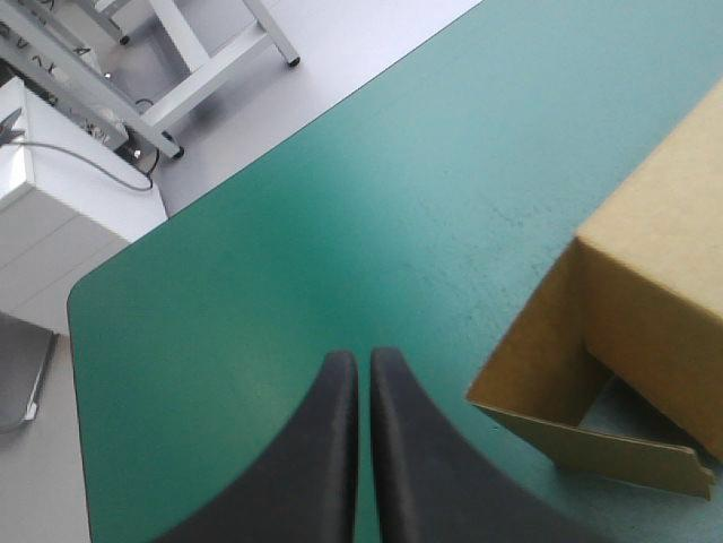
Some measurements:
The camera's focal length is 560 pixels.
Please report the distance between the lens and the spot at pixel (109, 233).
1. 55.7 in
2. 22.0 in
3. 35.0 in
1
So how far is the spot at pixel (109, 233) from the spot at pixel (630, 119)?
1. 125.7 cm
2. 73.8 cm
1
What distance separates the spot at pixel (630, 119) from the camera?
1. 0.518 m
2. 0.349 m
1
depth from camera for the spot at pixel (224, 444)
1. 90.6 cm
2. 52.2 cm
2
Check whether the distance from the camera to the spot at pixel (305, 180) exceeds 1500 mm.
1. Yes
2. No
2
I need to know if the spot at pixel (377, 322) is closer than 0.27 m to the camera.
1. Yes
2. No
2
